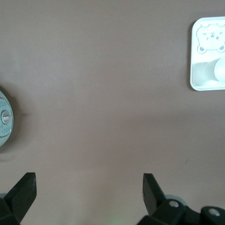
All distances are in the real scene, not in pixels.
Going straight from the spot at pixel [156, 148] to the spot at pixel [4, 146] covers 54 centimeters.
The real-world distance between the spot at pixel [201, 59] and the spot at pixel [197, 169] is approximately 39 centimeters.
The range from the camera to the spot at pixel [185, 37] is 59 centimeters.
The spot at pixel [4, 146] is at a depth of 62 centimeters.
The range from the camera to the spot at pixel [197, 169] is 67 centimeters.
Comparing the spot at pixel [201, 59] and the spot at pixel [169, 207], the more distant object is the spot at pixel [201, 59].
